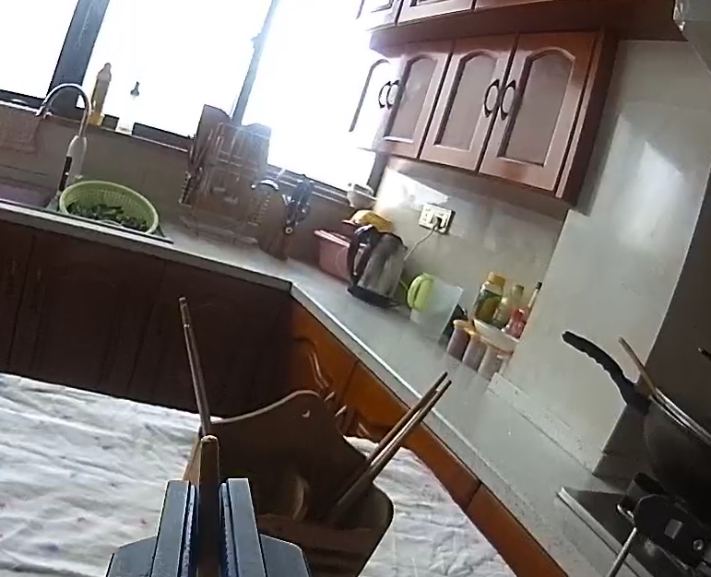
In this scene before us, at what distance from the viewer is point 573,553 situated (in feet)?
2.112

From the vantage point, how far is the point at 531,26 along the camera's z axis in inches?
52.39

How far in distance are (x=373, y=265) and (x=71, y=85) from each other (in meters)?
1.157

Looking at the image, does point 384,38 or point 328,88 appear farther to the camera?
point 328,88

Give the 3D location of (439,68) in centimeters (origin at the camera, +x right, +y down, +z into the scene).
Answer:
(29.8, -69.5, 172.2)

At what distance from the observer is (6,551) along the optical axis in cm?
33.7

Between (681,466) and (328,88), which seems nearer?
(681,466)

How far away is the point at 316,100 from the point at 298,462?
2093 millimetres

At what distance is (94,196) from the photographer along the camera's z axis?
1609 mm

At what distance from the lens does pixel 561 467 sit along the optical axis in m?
0.945

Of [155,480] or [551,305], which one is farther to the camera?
[551,305]

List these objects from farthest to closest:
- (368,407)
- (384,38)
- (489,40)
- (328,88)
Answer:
(328,88) > (384,38) > (489,40) > (368,407)

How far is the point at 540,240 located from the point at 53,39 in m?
1.814

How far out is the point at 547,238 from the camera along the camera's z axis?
1573 millimetres

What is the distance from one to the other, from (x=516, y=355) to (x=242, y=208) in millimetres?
1058

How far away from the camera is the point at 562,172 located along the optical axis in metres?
1.208

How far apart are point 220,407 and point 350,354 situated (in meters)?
0.560

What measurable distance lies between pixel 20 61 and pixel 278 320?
4.545 feet

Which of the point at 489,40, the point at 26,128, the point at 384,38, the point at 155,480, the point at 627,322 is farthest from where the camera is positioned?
the point at 384,38

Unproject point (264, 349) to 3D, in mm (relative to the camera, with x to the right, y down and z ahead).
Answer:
(-262, 176, 1621)

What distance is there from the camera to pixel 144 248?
1408mm

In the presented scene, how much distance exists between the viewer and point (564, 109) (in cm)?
123.0

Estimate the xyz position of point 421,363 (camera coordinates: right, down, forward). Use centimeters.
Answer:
(15.2, 16.4, 127.2)
